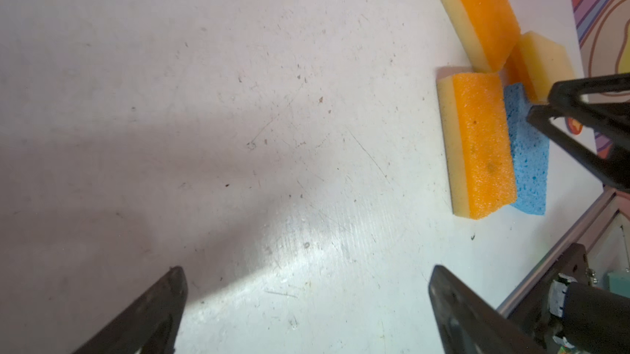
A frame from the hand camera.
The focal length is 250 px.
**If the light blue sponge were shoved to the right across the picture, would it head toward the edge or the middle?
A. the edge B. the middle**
A

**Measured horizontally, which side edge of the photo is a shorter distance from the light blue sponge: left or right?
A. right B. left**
A

